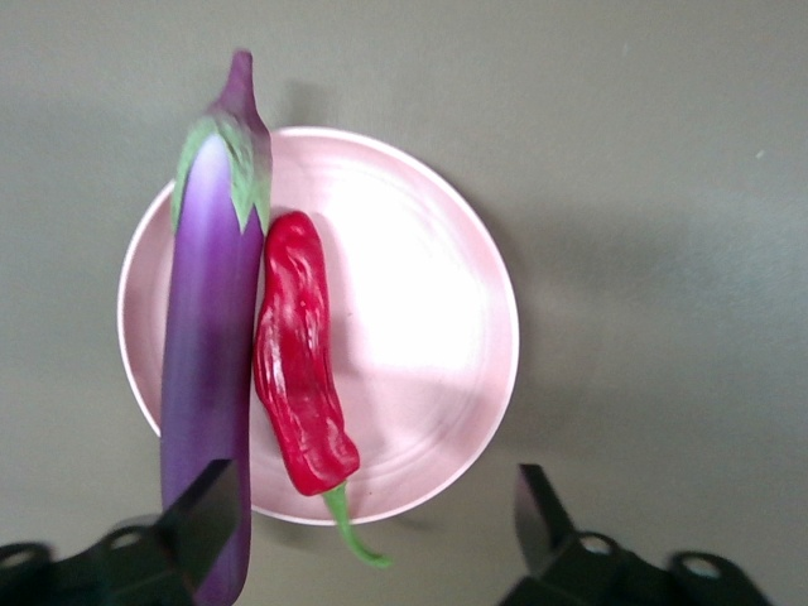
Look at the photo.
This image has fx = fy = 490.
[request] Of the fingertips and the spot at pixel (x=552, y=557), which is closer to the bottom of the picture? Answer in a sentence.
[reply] The spot at pixel (x=552, y=557) is nearer the bottom of the picture than the fingertips.
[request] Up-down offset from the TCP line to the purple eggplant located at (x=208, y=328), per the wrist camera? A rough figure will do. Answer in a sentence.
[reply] According to the wrist camera, the purple eggplant located at (x=208, y=328) sits relative to the claw's center line at 5 cm up.
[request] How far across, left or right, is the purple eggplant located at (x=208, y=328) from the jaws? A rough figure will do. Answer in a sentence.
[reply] The lateral move that lines the hand up with the purple eggplant located at (x=208, y=328) is 7 cm to the left.
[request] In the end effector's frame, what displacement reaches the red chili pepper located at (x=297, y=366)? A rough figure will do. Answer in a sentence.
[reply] The move that takes the tool tip to the red chili pepper located at (x=297, y=366), in its own frame, is 4 cm to the left, 3 cm up and 6 cm forward.
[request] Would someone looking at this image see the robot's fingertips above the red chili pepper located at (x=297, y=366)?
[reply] No.
